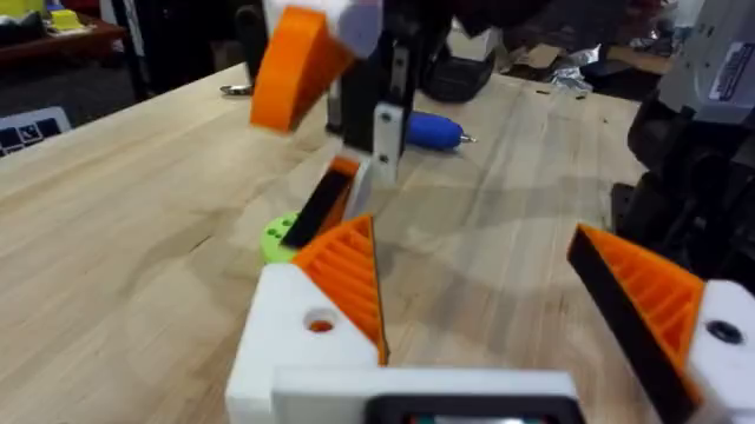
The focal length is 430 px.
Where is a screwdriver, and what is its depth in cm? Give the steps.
Position in the image: (437, 133)
Endpoints: (439, 148), (445, 118)
Span in the image = √((445 - 439)² + (148 - 118)²) = 31 px
Physical span ≈ 4.2 cm
Depth = focal length × physical span / span in the image = 430 × 4.2 / 31 = 58.3 cm
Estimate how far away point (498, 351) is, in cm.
34.5
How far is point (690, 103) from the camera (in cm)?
35.1
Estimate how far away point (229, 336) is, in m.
0.337
